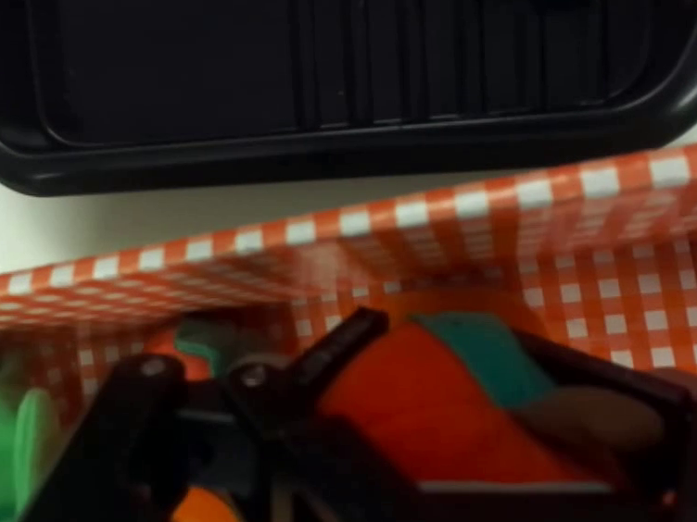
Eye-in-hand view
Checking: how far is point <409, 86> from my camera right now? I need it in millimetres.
About 213 mm from the camera.

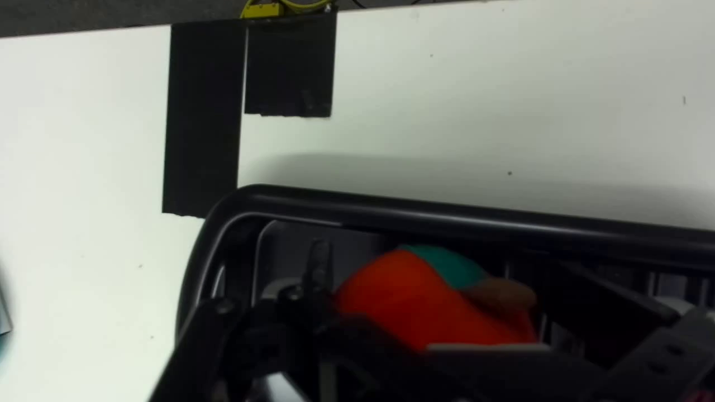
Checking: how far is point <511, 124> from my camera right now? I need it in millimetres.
About 170 mm from the camera.

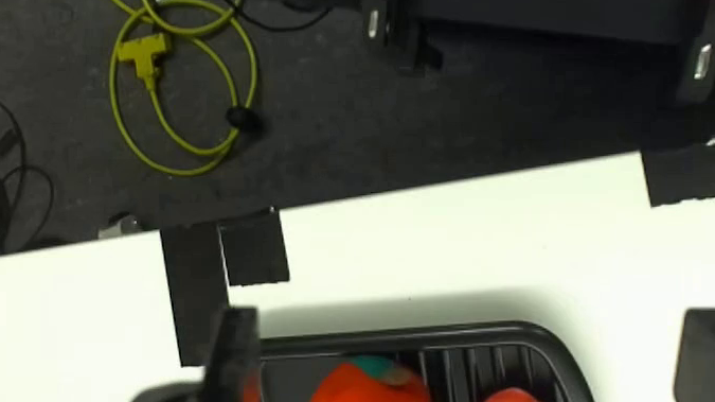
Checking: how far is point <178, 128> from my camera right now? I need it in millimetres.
About 1525 mm from the camera.

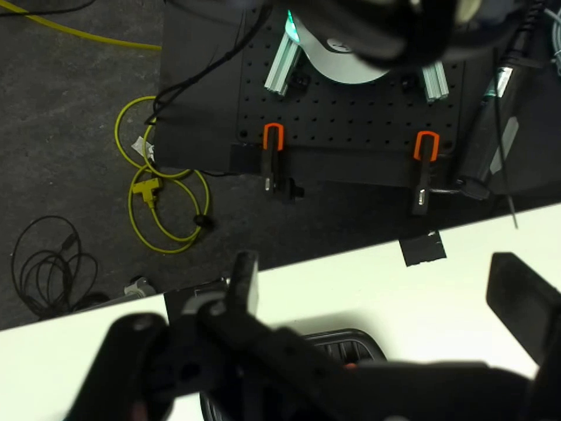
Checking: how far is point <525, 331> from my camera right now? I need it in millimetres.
About 134 mm from the camera.

